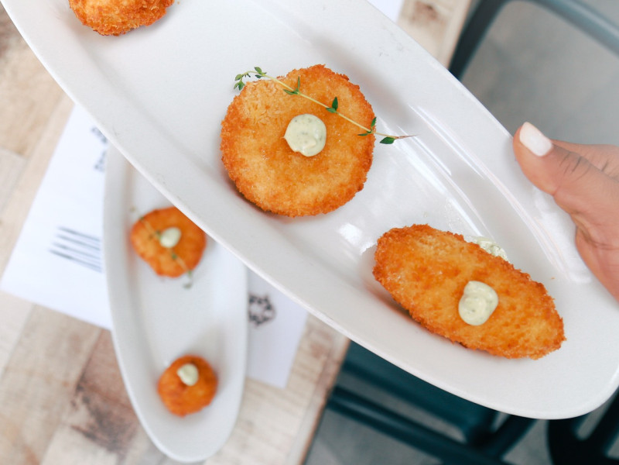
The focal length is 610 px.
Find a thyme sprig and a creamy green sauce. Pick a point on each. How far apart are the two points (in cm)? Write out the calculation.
Thyme sprig: at (327, 108), depth ≈ 23.9 cm
Creamy green sauce: at (306, 135), depth ≈ 24.1 cm
Gap in the image plane ≈ 1.3 cm
Depth gap = 24.1 − 23.9 = 0.2 cm
Straight-line distance = √(gap in the image plane² + depth gap²) = √(1.3² + 0.2²) = 1.3 cm
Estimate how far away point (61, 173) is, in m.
0.310
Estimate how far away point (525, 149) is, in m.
0.240
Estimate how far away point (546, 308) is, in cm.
24.9
